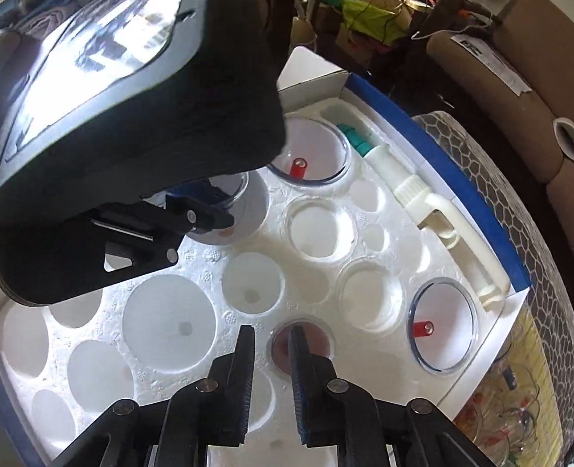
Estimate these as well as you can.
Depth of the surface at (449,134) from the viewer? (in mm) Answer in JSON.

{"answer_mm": 369}

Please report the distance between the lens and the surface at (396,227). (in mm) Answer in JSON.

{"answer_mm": 191}

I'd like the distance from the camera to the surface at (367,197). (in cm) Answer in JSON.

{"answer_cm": 19.7}

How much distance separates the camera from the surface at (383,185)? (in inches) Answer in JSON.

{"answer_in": 8.0}

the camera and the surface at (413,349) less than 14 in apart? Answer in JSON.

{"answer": true}

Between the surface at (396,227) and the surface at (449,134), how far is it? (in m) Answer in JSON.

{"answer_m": 0.302}

